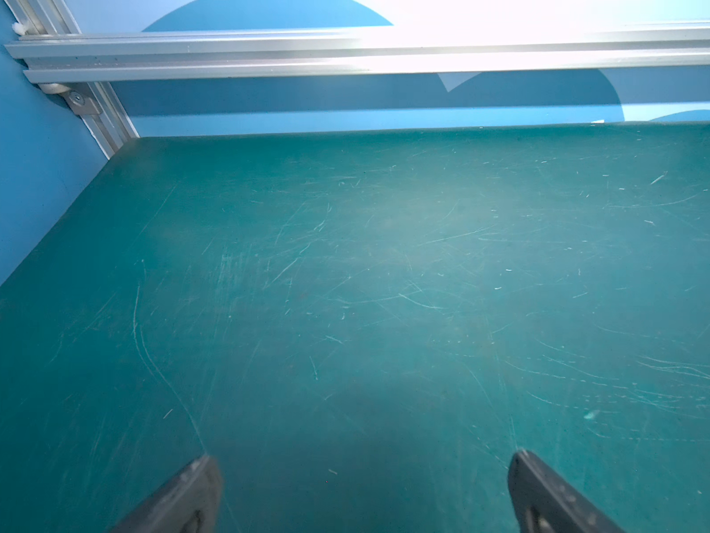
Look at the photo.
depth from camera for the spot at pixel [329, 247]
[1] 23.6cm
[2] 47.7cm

[1]

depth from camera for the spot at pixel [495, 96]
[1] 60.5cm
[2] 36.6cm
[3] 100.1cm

[2]

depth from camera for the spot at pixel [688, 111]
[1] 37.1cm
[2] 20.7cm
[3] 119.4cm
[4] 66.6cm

[1]

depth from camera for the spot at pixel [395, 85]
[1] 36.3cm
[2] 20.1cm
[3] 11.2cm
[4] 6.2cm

[1]

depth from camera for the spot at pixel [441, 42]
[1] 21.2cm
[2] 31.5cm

[2]

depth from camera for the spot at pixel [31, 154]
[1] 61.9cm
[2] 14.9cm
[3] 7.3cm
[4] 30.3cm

[4]

